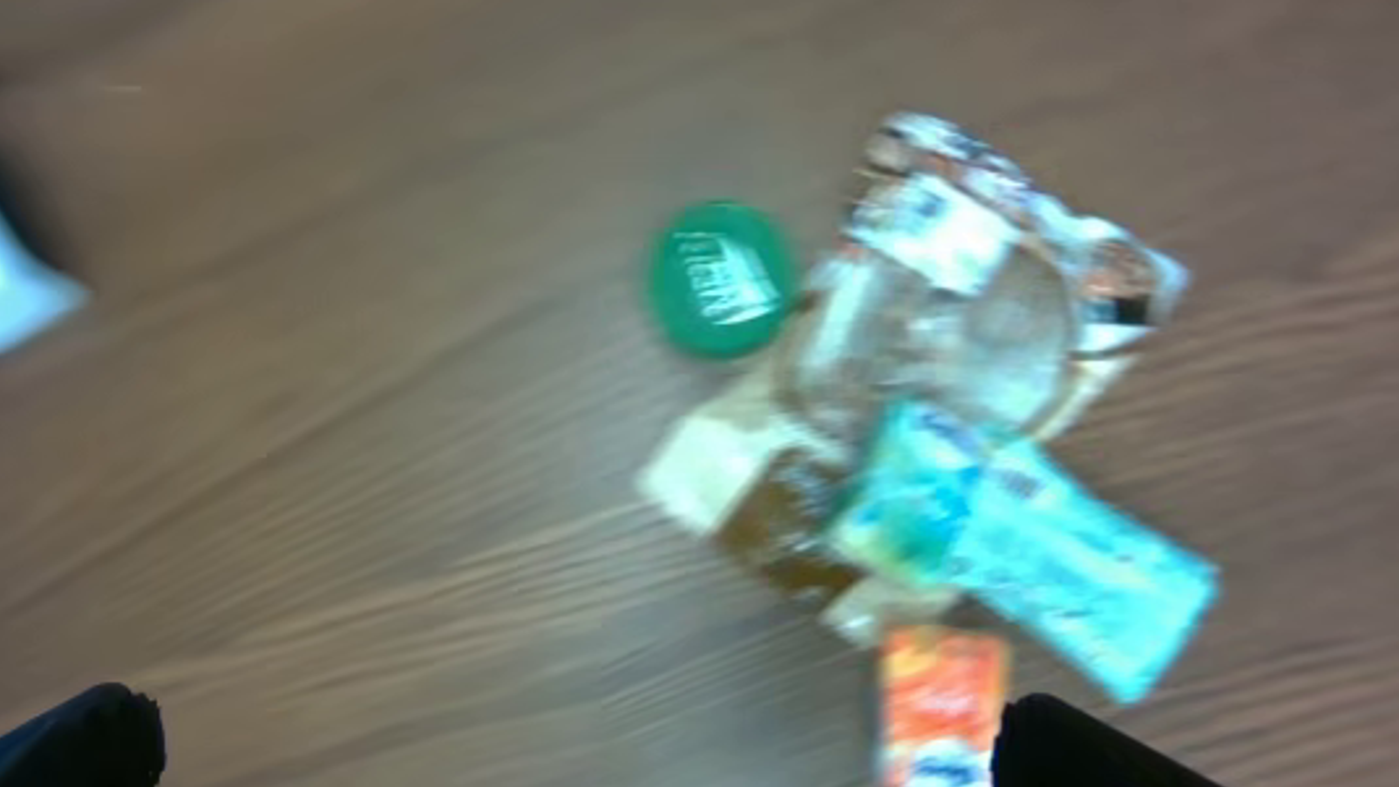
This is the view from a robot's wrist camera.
Query: If you cut the photo in half but wanted to keep the orange packet located at (942, 662), which half would you throw away, left or right?
Result: Left
Query: To swap the orange packet located at (942, 662) and the green cap located at (720, 273), which way should someone at the camera slide the green cap located at (720, 273), left or right?
Result: Right
